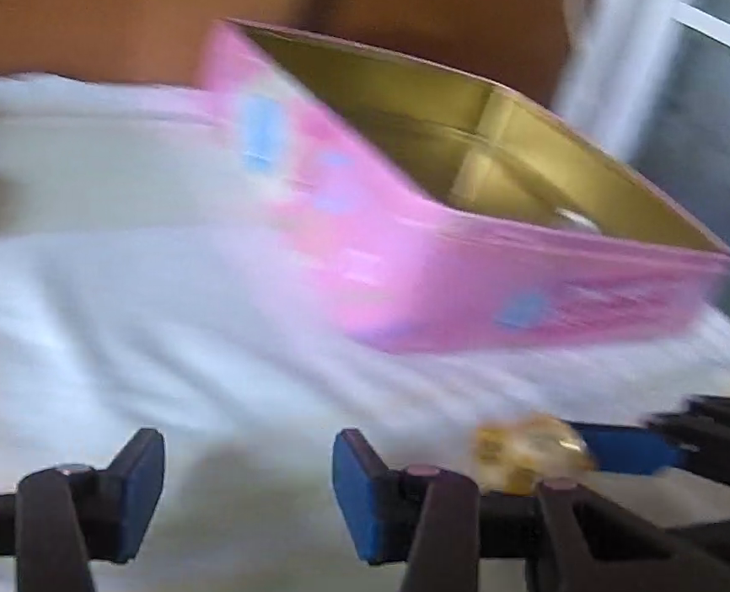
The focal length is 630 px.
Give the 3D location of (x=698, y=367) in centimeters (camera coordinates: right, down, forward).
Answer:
(23.5, 4.8, 38.9)

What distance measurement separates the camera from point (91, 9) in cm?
41.2

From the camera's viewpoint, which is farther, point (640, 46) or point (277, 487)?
point (640, 46)

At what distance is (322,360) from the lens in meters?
0.249

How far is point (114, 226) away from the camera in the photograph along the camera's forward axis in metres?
0.280

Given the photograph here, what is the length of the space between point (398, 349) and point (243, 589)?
14.2 centimetres

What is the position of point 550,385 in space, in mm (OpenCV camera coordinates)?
(93, 43, 299)

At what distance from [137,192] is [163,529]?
0.688ft

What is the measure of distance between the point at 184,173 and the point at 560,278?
0.716 ft

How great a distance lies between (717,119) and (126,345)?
64.7 cm

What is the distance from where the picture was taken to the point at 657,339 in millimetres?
401

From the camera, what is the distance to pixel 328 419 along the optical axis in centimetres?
22.1

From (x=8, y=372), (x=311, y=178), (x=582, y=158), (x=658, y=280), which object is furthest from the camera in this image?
(x=582, y=158)

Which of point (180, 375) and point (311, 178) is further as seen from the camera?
point (311, 178)

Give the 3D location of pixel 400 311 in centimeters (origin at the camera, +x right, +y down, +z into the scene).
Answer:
(1.5, 0.6, 26.6)

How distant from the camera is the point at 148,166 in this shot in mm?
346

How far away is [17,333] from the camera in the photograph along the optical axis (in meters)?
0.199

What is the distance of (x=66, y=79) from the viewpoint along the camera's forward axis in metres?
0.418

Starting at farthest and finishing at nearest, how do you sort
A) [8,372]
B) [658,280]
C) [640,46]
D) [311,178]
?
[640,46] → [658,280] → [311,178] → [8,372]

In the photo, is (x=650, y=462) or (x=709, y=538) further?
(x=650, y=462)

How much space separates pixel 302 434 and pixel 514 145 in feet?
1.566

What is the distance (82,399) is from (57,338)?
3.2cm

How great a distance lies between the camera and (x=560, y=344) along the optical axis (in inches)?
13.24
